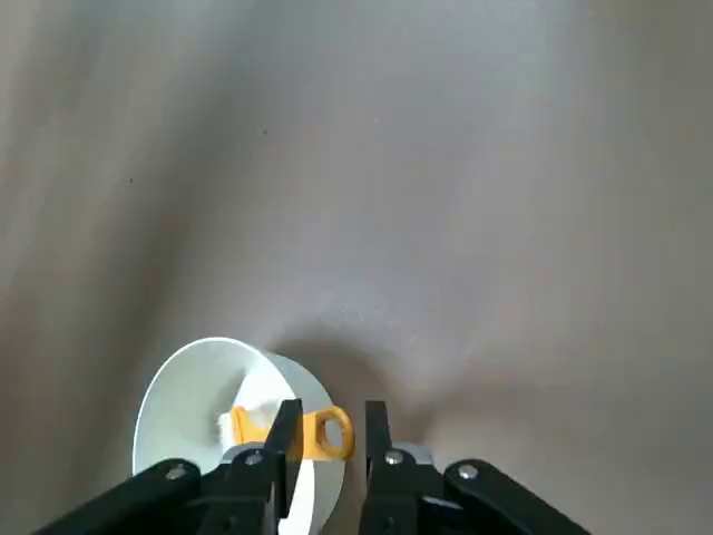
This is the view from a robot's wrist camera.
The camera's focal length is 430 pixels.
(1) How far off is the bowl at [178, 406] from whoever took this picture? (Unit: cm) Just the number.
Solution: 23.5
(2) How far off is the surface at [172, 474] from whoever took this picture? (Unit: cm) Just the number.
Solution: 10.1
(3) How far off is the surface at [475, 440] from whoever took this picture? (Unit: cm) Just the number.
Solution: 18.9
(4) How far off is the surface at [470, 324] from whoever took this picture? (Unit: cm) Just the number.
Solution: 19.7
